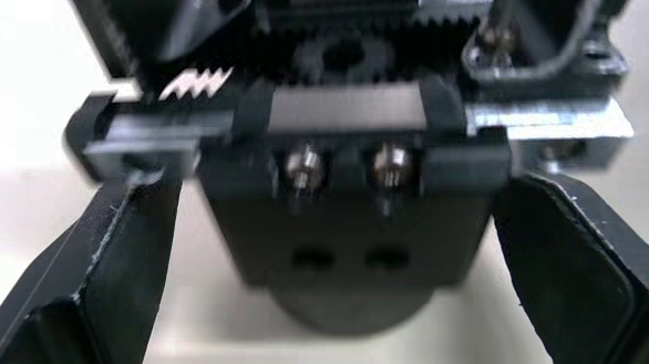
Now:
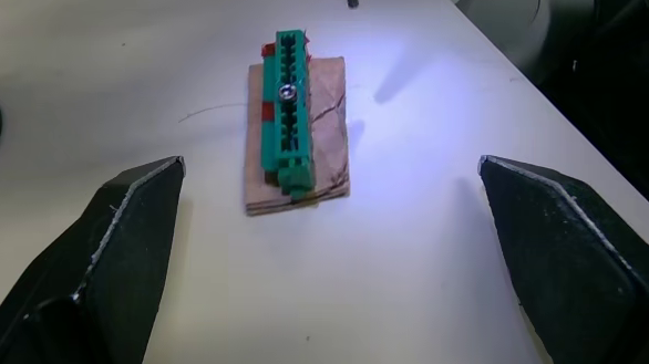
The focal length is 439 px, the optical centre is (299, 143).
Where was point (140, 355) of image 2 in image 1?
on the gripper
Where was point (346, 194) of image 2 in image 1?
out of view
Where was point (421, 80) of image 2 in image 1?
out of view
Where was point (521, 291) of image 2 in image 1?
on the gripper
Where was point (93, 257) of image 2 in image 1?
on the gripper
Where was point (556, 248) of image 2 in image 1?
on the gripper
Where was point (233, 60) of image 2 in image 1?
out of view
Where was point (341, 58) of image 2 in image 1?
out of view
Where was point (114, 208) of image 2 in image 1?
on the gripper
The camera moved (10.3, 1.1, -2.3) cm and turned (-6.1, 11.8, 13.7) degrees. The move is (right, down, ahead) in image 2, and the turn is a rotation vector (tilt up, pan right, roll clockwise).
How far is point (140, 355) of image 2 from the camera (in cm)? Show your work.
Same point in image 1: it moves with the camera, so can't triangulate
Estimated depth: about 7.4 cm
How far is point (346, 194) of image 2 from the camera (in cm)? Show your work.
Same point in image 1: out of view, so can't triangulate
Estimated depth: about 11.2 cm
